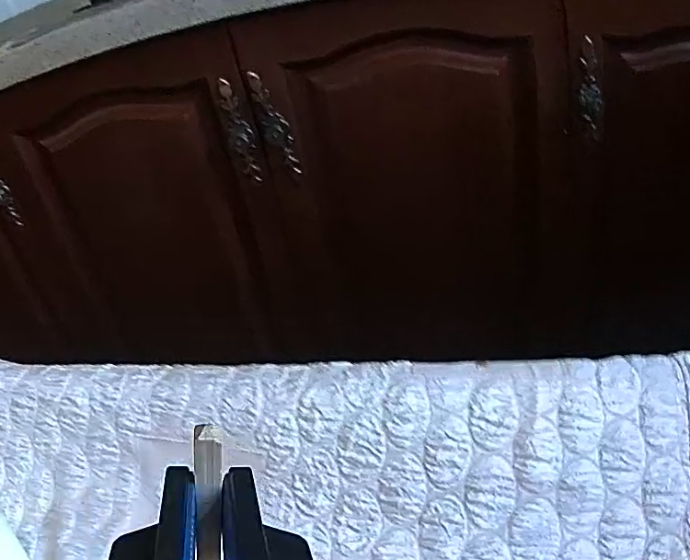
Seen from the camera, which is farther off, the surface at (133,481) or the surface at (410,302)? surface at (410,302)
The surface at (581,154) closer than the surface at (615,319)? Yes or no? yes
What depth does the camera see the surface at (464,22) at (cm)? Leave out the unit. 60.0
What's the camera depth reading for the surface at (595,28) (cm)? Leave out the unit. 58.6
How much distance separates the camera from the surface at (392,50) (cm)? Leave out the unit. 63.0
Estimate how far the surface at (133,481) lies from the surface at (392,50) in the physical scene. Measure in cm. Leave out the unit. 53.4
